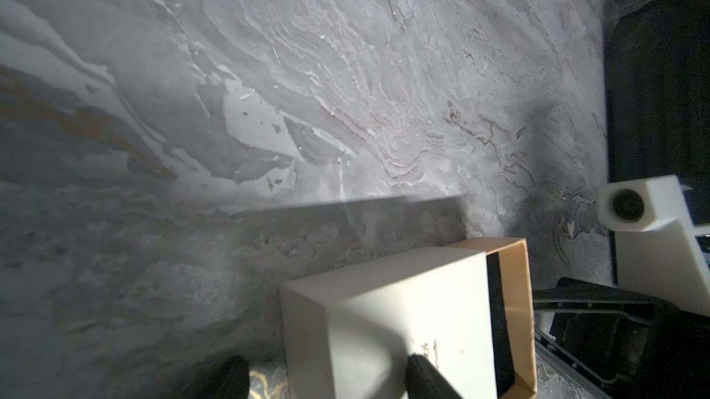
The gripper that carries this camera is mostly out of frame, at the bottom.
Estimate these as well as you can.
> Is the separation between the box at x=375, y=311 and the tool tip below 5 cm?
Yes
